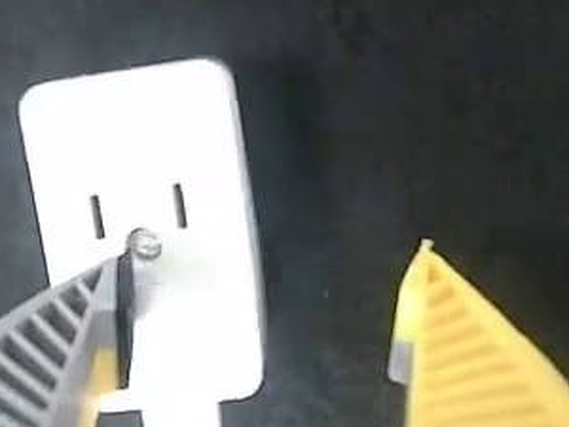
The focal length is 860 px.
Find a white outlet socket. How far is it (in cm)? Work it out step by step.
Pixel: (135, 150)
Edges: (45, 256), (255, 223)
Size in pixels = sqrt((255 - 45)**2 + (256 - 223)**2) = 213 px
Actual size ~ 3.0 cm
Distance = focal length * actual size / size in pixels = 860 * 3.0 / 213 = 12.1 cm
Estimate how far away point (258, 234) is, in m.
0.139
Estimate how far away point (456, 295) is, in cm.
11.2
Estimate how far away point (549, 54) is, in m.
0.130
